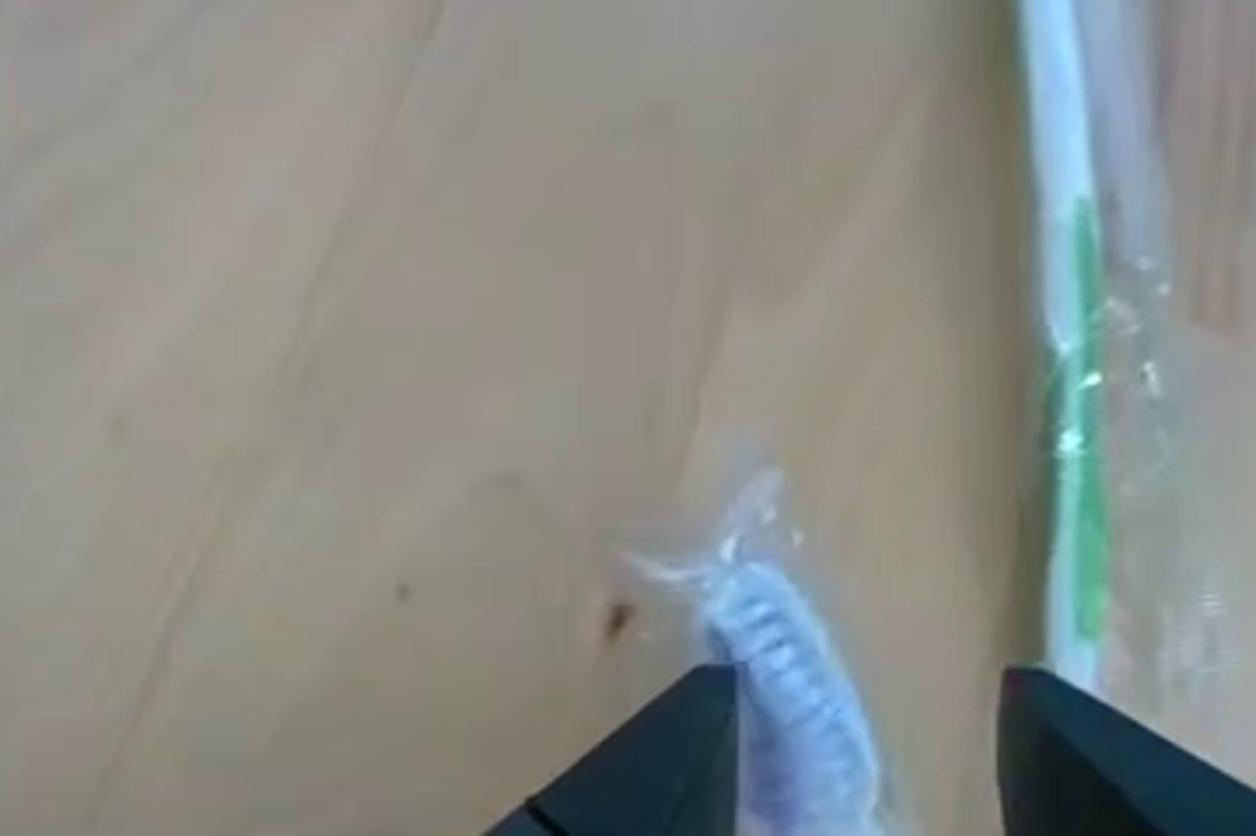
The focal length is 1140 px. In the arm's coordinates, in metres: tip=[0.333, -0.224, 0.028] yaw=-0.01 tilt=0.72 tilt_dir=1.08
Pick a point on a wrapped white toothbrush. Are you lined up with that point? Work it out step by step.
Wrapped white toothbrush: at (806, 795)
Where the gripper would land if lowered straight down: (769, 737)
Error right in the picture ≈ 0.005 m
Error up in the picture ≈ -0.006 m
Picture right, in the arm's axes = (cos(yaw), sin(yaw)) = (cos(-0.01), sin(-0.01)) = (1.000, -0.010)
Picture up, in the arm's axes = (-sin(yaw), cos(yaw)) = (0.010, 1.000)
Move = error right × picture right + error up × picture up = 0.005 × (1.000, -0.010) + (-0.006) × (0.010, 1.000) = (0.005, -0.006) m
New position = tip + move = (0.333, -0.224) + (0.005, -0.006) = (0.338, -0.230) m
Distance to move = √(0.005² + (-0.006)²) = 0.008 m
Lined up (within 0.02 m)? 0.008 < 0.02, so yes
